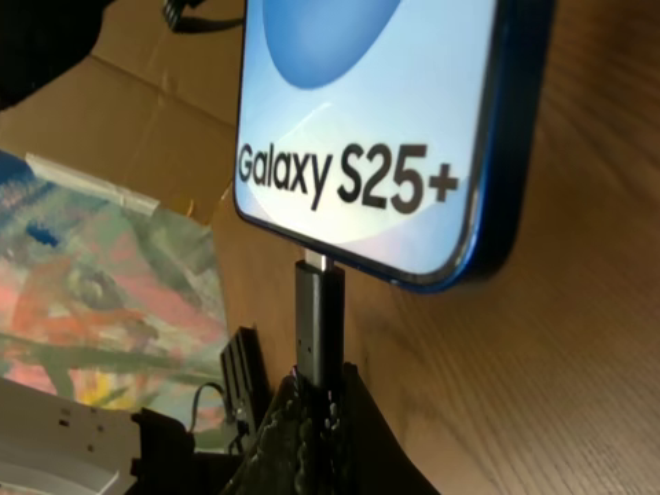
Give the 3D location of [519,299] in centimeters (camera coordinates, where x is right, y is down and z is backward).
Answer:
(12.9, 3.5, -31.2)

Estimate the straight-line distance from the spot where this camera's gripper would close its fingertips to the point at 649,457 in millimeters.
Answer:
224

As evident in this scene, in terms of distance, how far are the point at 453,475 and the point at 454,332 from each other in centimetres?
9.8

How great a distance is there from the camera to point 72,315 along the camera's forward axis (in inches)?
36.21

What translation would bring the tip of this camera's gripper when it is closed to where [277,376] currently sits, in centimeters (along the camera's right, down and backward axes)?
(-5.7, 11.3, -41.6)

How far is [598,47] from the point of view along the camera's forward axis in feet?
1.07

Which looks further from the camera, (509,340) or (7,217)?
(7,217)

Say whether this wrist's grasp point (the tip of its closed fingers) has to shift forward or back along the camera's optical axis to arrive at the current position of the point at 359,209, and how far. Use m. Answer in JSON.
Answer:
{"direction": "back", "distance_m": 0.024}

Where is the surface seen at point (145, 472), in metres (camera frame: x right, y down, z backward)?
(-0.147, 0.178, -0.345)

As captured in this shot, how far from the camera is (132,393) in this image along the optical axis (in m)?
1.11

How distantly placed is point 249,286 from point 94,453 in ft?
1.11

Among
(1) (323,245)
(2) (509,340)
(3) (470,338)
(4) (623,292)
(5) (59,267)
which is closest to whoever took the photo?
(1) (323,245)

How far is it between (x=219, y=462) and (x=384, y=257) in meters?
0.40

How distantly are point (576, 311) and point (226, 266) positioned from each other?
0.56 metres

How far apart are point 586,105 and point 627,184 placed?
7.2 cm

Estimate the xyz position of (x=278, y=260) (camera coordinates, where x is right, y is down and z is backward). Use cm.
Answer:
(-7.0, 1.7, -59.6)

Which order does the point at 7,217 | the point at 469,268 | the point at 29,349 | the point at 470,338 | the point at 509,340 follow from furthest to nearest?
the point at 29,349
the point at 7,217
the point at 470,338
the point at 509,340
the point at 469,268

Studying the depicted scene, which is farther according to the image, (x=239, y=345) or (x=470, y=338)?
(x=239, y=345)

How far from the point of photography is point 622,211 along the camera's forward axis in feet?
0.91

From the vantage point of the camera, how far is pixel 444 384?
0.34 metres

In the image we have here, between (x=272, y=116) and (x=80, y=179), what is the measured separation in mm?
786

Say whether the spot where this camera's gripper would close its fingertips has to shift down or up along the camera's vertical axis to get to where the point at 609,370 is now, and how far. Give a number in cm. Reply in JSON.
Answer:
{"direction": "down", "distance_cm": 3.4}

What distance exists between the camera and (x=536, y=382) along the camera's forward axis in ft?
0.93

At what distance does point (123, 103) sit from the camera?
701 mm

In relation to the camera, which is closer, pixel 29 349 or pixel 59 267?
pixel 59 267

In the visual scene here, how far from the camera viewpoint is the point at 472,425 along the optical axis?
308 millimetres

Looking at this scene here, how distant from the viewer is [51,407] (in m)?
0.31
